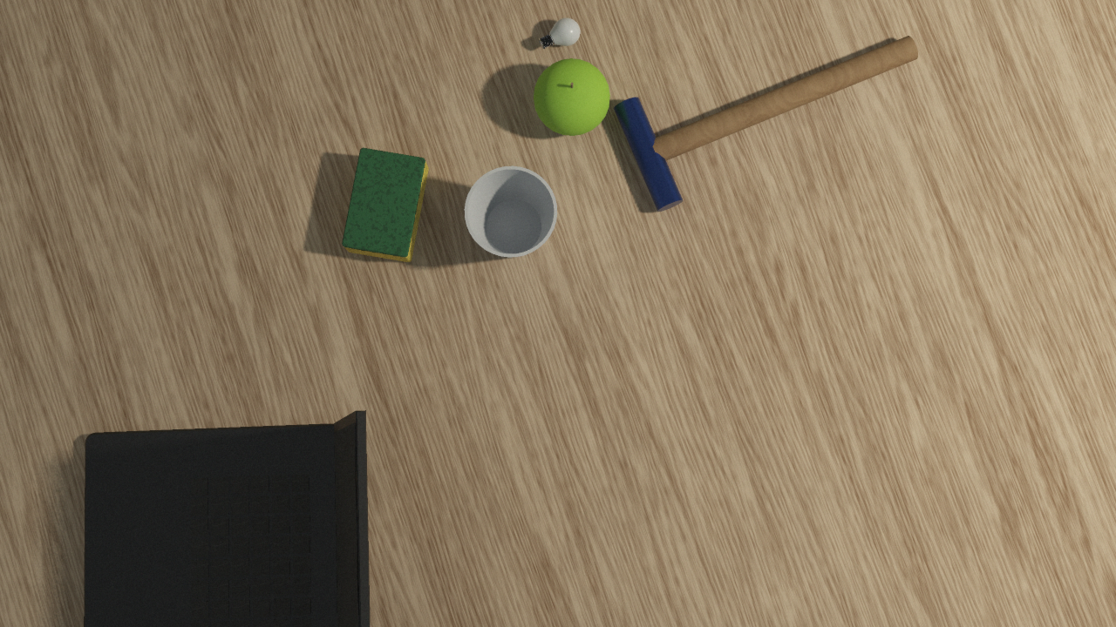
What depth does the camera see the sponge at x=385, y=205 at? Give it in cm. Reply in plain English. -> The depth is 121 cm.
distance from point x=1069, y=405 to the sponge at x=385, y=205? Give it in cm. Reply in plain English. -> approx 68 cm
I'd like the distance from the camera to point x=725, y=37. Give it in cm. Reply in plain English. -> The camera is 127 cm from point x=725, y=37.
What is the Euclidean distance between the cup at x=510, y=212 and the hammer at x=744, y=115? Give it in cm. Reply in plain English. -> My estimate is 24 cm.
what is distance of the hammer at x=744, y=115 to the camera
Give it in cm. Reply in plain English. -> Close to 123 cm.
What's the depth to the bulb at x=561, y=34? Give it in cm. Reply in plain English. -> Estimated at 125 cm.
